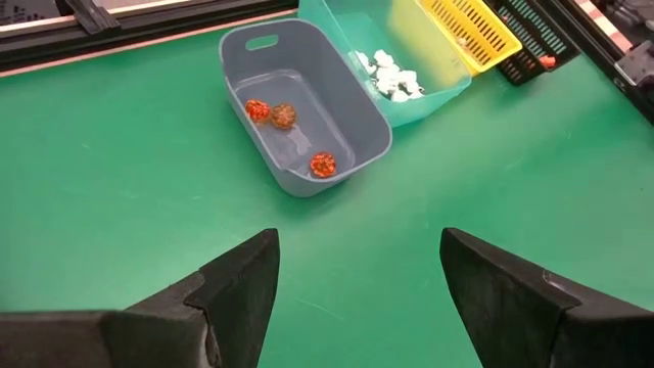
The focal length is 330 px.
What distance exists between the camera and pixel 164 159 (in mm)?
279

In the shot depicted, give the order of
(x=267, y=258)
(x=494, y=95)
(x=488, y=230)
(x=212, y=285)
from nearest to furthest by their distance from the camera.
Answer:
1. (x=212, y=285)
2. (x=267, y=258)
3. (x=488, y=230)
4. (x=494, y=95)

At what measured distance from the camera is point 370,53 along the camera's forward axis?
0.408m

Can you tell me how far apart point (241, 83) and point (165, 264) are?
0.181 metres

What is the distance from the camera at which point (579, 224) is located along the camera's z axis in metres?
0.422

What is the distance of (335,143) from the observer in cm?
33.5

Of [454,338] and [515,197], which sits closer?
[454,338]

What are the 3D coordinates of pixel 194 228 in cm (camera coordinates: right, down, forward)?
(-10.9, 3.3, 26.5)

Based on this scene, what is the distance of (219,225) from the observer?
27.3 cm

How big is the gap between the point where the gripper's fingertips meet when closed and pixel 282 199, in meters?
0.199

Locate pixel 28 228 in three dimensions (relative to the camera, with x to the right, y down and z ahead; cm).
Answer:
(-20.9, 2.8, 22.7)

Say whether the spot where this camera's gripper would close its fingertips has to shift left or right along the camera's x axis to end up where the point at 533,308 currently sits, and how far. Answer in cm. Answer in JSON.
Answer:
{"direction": "right", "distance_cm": 3.0}

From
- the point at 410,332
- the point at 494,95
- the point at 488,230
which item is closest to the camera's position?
the point at 410,332

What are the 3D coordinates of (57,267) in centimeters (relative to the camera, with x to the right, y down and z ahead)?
(-18.6, 5.5, 22.4)

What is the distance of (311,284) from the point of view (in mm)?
279

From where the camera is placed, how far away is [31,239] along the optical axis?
0.738ft

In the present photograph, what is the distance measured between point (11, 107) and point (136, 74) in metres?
0.094

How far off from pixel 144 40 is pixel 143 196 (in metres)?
0.161

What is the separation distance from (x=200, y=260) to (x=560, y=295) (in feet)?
0.805

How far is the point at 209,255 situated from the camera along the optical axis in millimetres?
261

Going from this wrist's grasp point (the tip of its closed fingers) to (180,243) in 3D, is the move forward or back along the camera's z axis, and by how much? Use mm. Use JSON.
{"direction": "forward", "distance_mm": 147}

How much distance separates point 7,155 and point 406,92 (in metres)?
0.369

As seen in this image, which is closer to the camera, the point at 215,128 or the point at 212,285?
the point at 212,285

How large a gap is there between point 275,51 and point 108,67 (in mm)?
150

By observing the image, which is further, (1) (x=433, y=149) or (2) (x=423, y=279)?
(1) (x=433, y=149)

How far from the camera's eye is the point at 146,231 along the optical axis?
0.252m

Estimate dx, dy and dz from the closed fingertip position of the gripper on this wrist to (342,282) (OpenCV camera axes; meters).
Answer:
(0.001, 0.064, 0.179)
